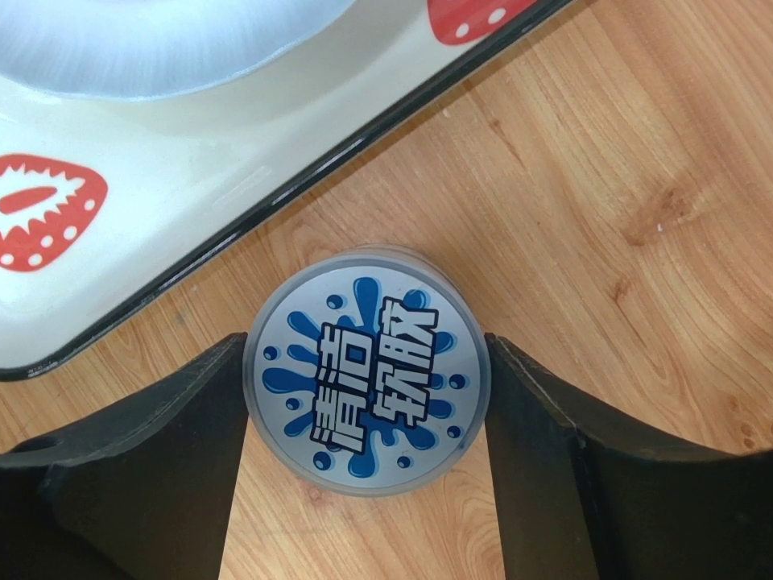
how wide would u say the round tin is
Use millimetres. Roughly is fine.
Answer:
62 mm
